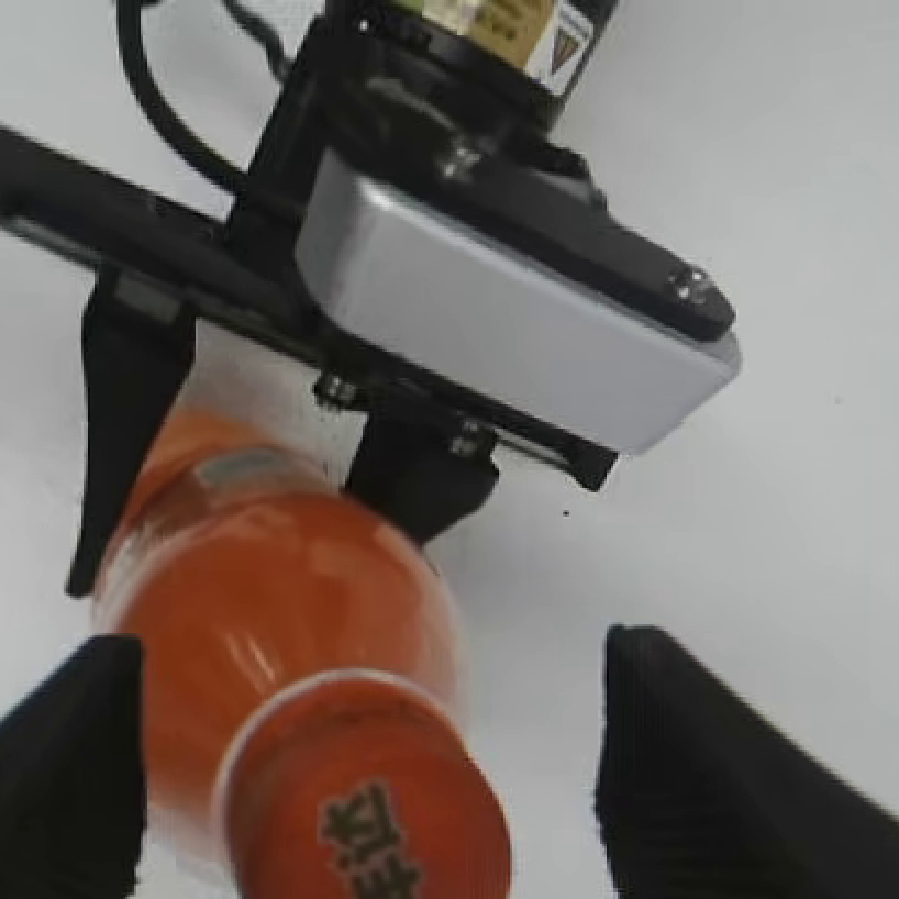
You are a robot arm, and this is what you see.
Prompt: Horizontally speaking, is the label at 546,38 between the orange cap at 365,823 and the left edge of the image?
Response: No

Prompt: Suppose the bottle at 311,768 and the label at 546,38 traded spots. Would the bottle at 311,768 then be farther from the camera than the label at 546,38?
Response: Yes

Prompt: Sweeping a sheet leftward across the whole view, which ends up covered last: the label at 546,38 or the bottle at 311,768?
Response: The bottle

